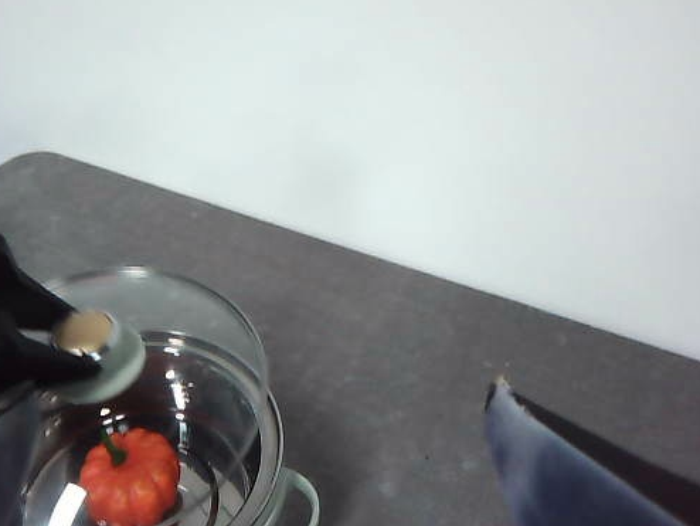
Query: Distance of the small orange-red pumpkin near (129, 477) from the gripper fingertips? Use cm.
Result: Roughly 40.0 cm.
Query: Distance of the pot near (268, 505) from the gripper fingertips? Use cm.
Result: Roughly 35.1 cm.
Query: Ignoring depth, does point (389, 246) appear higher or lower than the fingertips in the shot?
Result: Higher.
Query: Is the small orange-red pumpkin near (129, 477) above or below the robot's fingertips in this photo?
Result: Below.
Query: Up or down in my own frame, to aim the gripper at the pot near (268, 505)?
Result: Down.
